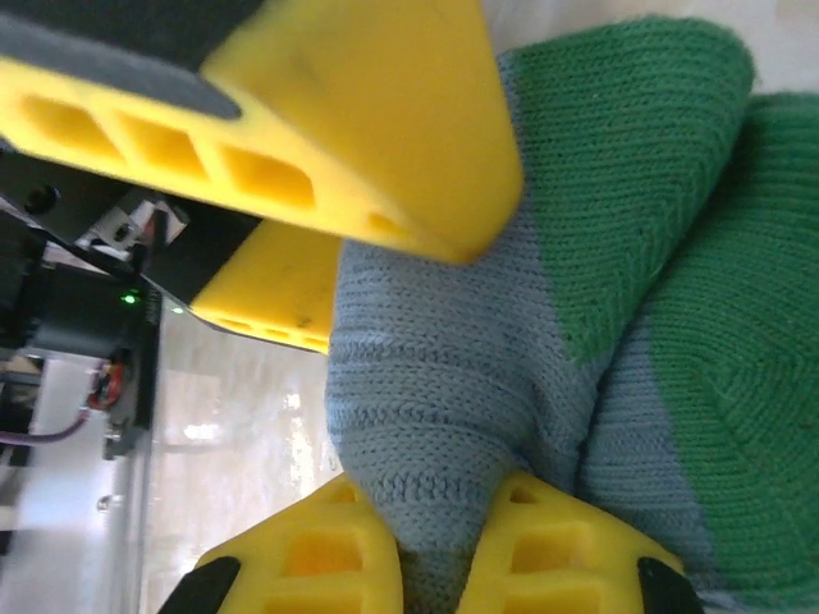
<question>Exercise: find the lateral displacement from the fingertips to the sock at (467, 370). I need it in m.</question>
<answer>right 0.008 metres</answer>
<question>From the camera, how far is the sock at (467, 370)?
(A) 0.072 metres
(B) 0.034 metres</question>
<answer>A</answer>
